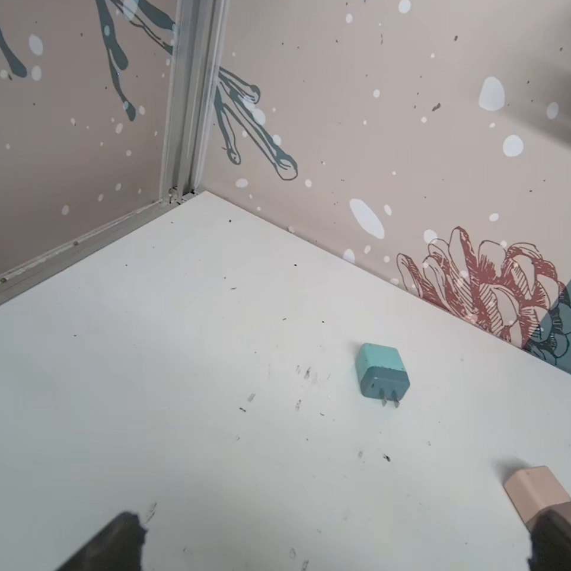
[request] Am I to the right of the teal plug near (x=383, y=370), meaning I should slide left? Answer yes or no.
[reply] no
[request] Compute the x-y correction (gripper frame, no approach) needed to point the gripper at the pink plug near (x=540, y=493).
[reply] 17.1 centimetres right, 18.7 centimetres down
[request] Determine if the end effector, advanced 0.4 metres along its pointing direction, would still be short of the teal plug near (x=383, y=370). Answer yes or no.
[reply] no
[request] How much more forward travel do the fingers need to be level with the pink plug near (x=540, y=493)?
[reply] 16.1 centimetres
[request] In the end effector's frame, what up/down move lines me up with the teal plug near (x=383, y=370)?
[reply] 13.0 centimetres down
